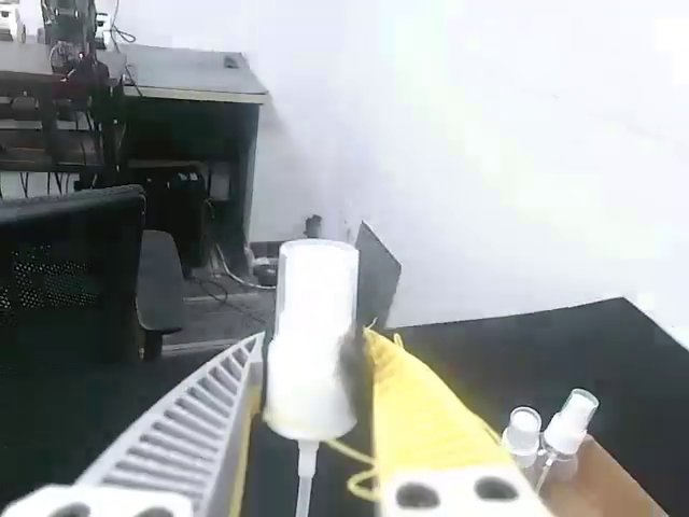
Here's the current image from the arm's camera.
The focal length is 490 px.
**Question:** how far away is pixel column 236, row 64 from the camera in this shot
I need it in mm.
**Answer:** ~1737 millimetres

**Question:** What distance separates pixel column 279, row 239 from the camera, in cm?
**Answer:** ~202 centimetres

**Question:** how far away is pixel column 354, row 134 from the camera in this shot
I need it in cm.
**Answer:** ~158 centimetres

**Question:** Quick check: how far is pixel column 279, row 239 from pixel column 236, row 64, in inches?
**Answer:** ~27 inches

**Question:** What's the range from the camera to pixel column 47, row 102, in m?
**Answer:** ~1.34 metres

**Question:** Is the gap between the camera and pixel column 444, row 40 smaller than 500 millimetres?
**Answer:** No

